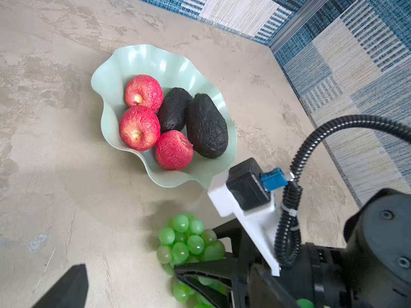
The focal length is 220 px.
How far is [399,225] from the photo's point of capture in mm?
157

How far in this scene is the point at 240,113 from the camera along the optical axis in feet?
1.726

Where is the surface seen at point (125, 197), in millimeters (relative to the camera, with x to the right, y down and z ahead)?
(-106, 53, 271)

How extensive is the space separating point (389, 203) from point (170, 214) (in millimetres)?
223

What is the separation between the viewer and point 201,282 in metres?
0.240

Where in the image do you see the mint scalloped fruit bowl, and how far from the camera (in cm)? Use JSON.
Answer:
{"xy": [153, 58], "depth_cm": 34.2}

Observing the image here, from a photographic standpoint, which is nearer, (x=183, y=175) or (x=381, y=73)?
(x=183, y=175)

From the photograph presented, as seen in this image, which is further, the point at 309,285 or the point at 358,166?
the point at 358,166

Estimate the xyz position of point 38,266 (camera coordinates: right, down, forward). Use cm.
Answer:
(-16.4, 10.4, 18.7)

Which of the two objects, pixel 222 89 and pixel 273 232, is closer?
pixel 273 232

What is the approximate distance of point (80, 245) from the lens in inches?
8.54

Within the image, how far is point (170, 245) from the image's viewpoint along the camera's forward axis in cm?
25.3

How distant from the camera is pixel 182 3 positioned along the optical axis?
1.932 feet

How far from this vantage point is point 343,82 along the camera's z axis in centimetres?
75.1

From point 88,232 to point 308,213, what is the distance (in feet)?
1.458

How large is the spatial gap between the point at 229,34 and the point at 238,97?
0.847ft

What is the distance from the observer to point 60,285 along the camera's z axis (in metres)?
0.072

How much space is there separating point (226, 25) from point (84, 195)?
0.678 meters
